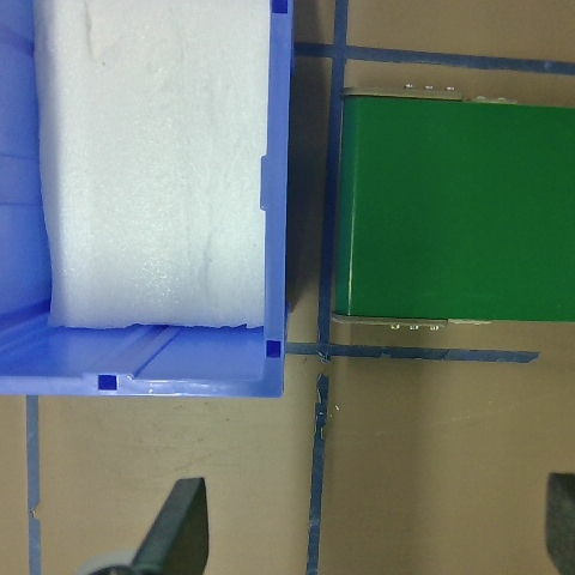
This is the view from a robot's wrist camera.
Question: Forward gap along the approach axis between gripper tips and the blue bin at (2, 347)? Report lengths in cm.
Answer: Something like 20.2 centimeters.

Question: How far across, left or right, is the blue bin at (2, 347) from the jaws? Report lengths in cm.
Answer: I'd say 22.8 centimeters left.

